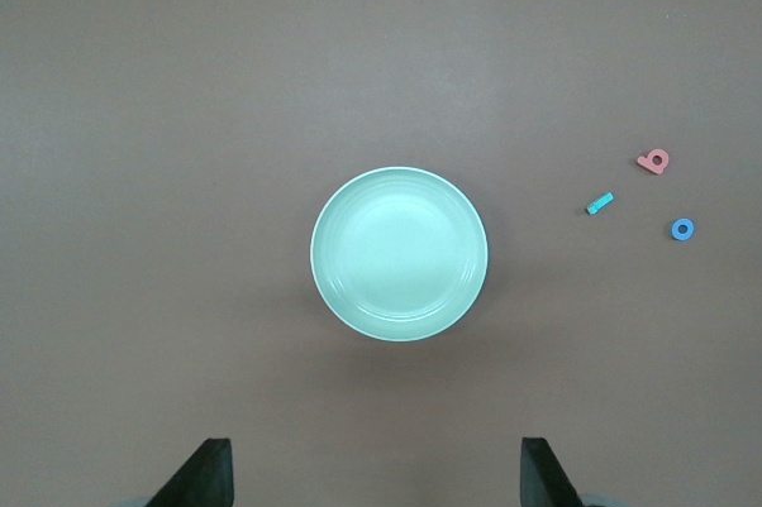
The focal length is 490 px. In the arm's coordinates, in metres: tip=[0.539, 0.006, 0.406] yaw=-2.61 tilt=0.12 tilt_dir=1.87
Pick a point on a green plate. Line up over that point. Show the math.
Green plate: at (398, 252)
Going straight down, the gripper lands at: (409, 245)
Offset right in the image ≈ -0.014 m
Offset up in the image ≈ -0.008 m
Image right, in the arm's axes = (cos(yaw), sin(yaw)) = (cos(-2.61), sin(-2.61)) = (-0.862, -0.507)
Image up, in the arm's axes = (-sin(yaw), cos(yaw)) = (0.507, -0.862)
Move = offset right * image right + offset up * image up = -0.014 * (-0.862, -0.507) + (-0.008) * (0.507, -0.862) = (0.008, 0.014) m
New position = tip + move = (0.539, 0.006) + (0.008, 0.014) = (0.547, 0.020) m
Length of the move = sqrt(0.008^2 + 0.014^2) = 0.016 m
Lined up already (within 0.02 m)? 0.016 < 0.02, so yes
